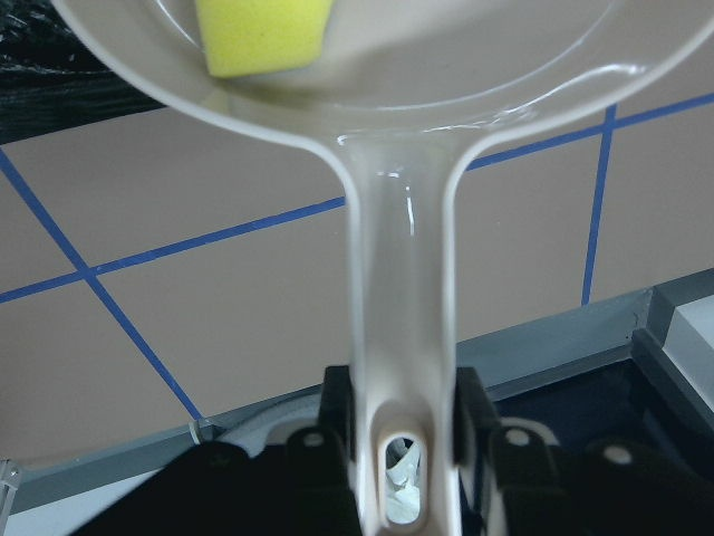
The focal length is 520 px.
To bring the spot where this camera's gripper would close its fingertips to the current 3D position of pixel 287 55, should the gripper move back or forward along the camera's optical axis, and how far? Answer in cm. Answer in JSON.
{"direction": "forward", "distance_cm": 2.4}

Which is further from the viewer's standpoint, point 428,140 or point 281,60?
point 281,60

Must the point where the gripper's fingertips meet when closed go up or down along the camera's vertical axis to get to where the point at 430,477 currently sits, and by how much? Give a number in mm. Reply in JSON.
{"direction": "down", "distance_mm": 22}

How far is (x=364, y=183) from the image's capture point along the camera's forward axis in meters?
0.152

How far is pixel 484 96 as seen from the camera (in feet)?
0.641

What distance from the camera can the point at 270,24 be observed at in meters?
0.173

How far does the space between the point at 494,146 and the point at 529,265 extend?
0.156 metres

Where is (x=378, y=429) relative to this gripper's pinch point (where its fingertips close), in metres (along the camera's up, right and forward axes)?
(-0.009, -0.008, -0.008)

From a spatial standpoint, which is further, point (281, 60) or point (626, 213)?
point (626, 213)

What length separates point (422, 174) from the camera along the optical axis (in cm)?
15.1

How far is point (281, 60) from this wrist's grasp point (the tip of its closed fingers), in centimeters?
12.2

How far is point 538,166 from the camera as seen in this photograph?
0.474m

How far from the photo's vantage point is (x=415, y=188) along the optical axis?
15.1 cm

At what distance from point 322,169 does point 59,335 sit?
0.948 ft

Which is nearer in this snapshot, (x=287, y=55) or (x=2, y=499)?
(x=287, y=55)

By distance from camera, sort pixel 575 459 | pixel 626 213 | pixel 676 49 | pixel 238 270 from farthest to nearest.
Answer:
pixel 626 213, pixel 238 270, pixel 676 49, pixel 575 459

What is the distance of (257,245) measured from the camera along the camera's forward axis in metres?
0.461

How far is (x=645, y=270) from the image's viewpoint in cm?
60.2

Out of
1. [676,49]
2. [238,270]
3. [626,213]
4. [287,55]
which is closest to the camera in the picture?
[676,49]

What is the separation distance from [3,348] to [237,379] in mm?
217

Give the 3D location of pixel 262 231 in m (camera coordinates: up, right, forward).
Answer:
(0.030, -0.090, 0.453)

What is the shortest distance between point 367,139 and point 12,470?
0.635 metres

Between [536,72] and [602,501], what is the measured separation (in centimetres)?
15.7

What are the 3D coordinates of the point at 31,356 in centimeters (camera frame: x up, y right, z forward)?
(-8.4, -31.3, 48.7)

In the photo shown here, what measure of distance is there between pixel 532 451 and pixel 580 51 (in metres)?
0.147

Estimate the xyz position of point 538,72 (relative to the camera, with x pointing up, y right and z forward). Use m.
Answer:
(0.072, 0.064, 0.193)

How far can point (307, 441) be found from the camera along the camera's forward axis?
0.108m
